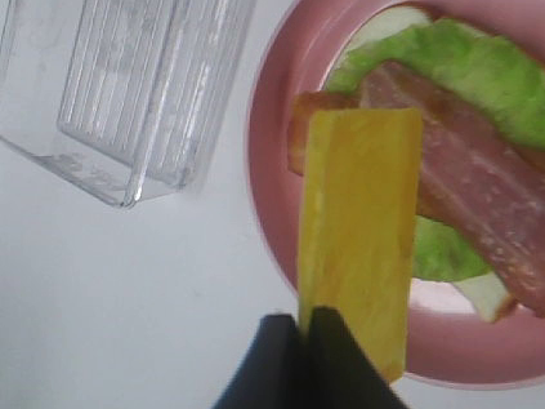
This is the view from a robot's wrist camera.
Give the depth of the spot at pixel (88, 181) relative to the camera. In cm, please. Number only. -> 37.7
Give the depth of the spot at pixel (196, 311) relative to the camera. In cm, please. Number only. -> 39.8
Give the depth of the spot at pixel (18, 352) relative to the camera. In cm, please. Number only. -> 49.0
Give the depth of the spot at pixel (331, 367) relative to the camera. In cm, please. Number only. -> 9.5
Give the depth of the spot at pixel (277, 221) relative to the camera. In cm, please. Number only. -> 33.7
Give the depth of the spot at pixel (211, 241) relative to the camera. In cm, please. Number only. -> 38.9
